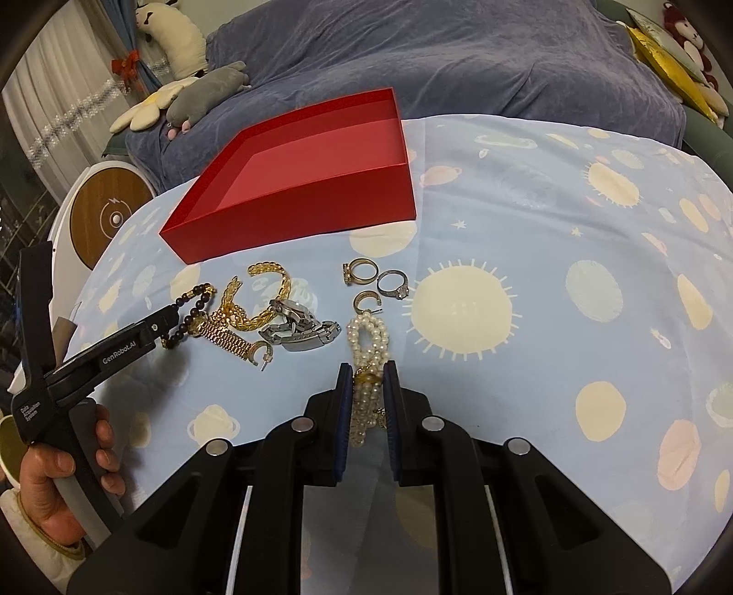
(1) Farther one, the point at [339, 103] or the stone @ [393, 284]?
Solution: the point at [339, 103]
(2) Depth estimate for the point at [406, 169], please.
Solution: 17.4 cm
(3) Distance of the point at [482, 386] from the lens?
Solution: 13.0 cm
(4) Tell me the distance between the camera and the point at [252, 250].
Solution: 23.6 cm
